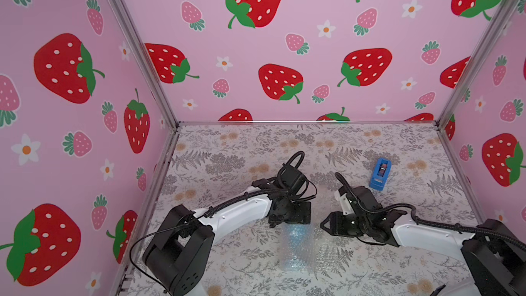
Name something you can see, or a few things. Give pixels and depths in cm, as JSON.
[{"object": "blue tape dispenser", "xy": [381, 173], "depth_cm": 102.8}]
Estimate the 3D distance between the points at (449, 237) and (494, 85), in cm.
70.5
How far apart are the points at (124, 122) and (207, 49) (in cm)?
37.7
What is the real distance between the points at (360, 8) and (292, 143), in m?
0.550
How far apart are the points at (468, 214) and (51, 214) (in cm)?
120.0
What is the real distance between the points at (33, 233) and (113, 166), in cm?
29.2
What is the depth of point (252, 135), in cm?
119.9
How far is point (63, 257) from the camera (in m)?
0.680
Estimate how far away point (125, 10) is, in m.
0.878
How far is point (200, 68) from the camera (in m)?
1.069
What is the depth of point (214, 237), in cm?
46.6
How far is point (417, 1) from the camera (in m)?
0.891
